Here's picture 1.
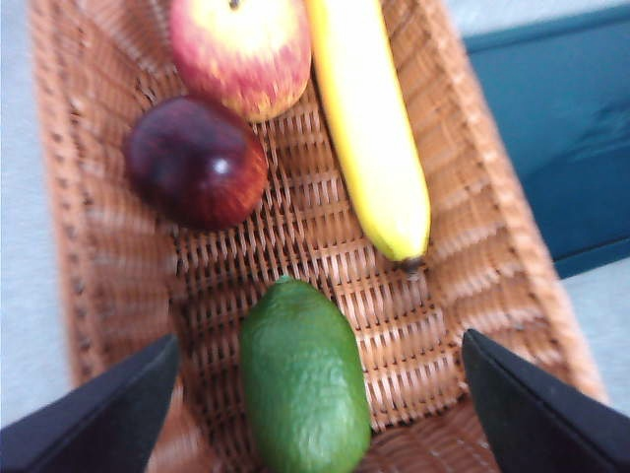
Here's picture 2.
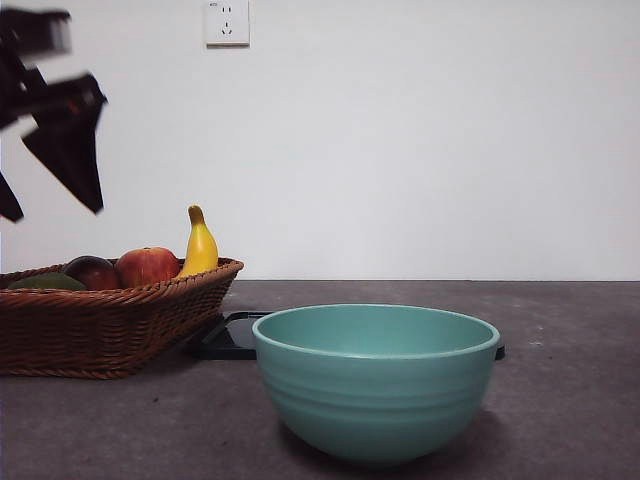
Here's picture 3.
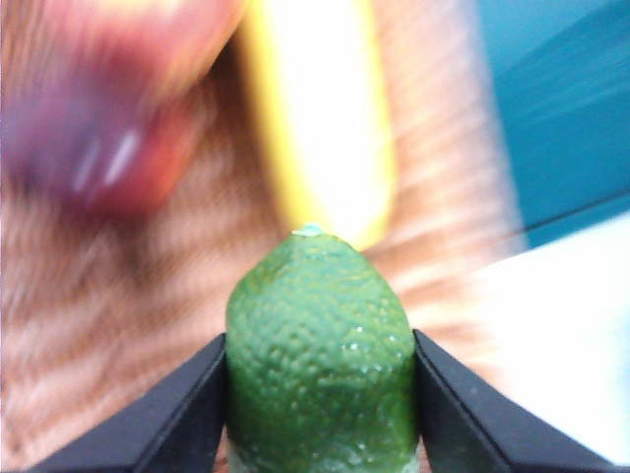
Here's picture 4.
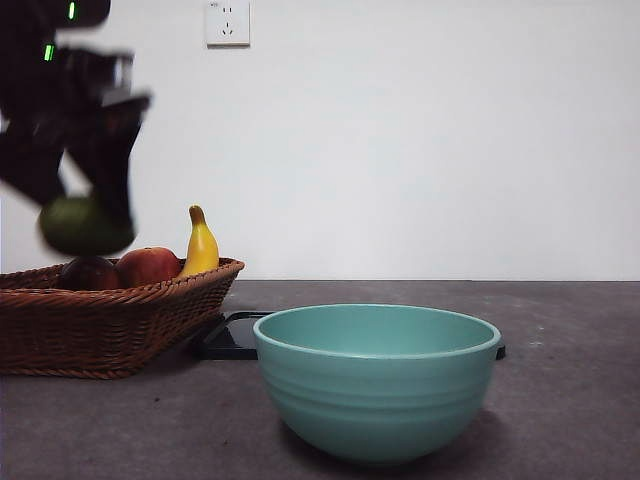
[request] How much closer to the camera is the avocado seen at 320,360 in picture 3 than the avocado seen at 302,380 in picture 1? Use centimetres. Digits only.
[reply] 7.1
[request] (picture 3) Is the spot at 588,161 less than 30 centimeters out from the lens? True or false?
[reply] true
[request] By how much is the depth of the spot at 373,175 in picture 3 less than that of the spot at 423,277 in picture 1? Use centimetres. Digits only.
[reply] 5.5
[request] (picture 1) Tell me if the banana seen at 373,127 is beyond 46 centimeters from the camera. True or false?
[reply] false
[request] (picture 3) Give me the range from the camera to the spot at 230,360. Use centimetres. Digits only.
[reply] 11.6
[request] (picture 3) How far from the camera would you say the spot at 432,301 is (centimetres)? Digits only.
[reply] 20.0
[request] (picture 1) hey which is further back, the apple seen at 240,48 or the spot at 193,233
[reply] spot at 193,233
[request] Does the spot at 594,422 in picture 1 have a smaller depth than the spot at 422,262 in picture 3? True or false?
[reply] true
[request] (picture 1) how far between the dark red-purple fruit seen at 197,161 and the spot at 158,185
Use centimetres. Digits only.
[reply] 2.2
